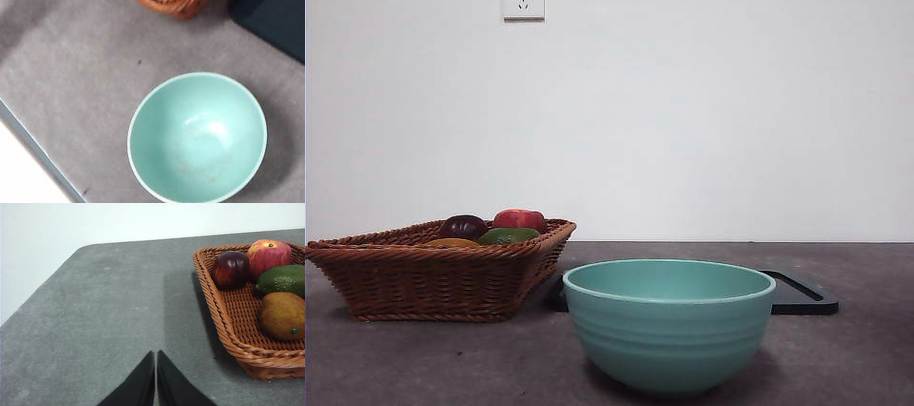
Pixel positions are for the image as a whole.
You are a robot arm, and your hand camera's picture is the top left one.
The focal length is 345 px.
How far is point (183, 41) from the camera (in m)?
0.39
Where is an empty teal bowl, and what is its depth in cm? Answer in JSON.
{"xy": [197, 139], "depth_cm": 35.2}
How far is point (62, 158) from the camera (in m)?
0.40
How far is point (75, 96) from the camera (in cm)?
41.7
